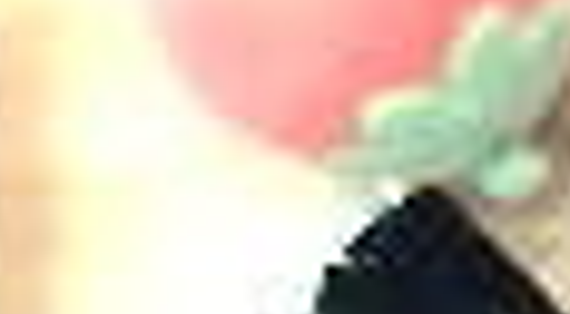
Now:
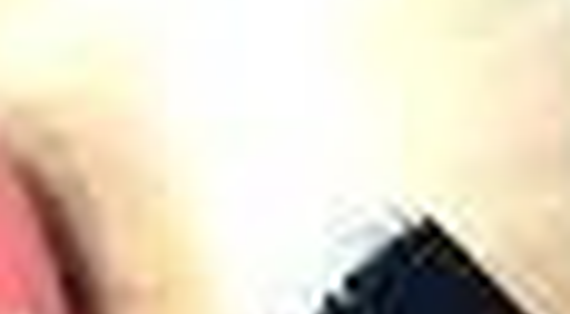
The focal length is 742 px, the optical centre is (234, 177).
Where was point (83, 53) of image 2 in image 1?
out of view
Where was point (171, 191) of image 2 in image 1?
out of view
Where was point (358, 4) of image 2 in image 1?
out of view
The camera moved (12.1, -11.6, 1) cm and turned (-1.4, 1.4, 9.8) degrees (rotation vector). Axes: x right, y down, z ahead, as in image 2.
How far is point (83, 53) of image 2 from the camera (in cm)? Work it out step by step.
In image 1: out of view, so can't triangulate
Estimated depth ≈ 21.6 cm
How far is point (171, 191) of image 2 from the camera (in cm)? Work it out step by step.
In image 1: out of view, so can't triangulate
Estimated depth ≈ 19.2 cm
